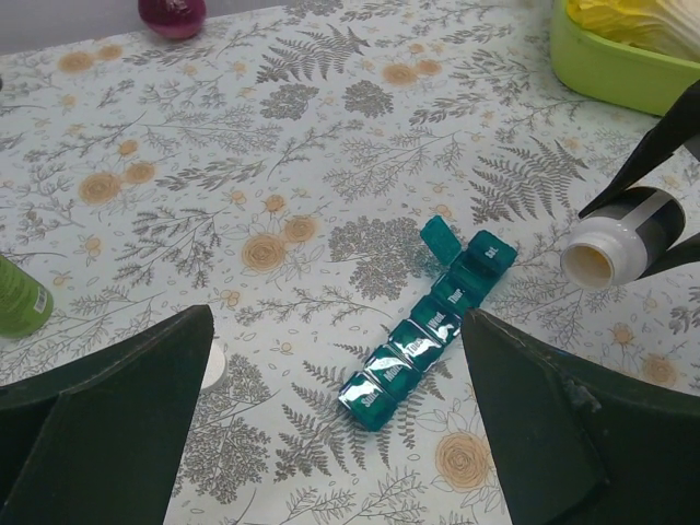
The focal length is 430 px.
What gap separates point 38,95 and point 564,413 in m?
0.594

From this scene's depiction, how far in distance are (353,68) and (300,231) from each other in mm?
242

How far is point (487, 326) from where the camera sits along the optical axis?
128 mm

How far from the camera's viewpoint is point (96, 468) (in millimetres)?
80

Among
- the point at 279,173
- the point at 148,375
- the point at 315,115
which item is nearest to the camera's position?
the point at 148,375

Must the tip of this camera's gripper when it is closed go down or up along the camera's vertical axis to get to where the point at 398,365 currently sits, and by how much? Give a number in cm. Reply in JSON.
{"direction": "down", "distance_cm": 5.7}

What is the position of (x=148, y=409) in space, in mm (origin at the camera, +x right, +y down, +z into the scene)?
(-46, 34, 101)

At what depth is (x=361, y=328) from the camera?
36.2 cm

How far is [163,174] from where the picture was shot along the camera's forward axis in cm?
43.1

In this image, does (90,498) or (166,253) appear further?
(166,253)

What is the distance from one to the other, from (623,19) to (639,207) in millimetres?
266

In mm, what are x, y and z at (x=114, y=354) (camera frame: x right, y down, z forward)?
(-52, 20, 97)

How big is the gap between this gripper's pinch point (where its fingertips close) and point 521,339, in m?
0.062

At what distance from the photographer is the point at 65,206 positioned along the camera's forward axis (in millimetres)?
409

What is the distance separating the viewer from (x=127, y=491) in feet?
0.302

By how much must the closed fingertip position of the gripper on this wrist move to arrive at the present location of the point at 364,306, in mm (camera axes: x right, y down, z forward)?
(21, 17, 221)

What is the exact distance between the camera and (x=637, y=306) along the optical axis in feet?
1.248

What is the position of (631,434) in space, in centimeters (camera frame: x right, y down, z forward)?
(4.4, 2.6, 6.5)

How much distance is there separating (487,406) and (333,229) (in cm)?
29.6

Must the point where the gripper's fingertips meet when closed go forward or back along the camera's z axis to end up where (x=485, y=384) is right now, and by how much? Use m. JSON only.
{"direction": "back", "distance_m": 0.021}

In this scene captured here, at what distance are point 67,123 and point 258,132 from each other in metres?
0.208

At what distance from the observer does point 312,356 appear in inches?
13.71

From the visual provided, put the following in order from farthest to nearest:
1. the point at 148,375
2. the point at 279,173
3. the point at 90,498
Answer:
the point at 279,173
the point at 148,375
the point at 90,498

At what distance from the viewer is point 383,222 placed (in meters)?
0.413

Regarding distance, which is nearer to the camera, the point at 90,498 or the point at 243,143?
the point at 90,498

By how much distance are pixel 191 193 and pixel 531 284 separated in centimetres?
33.3
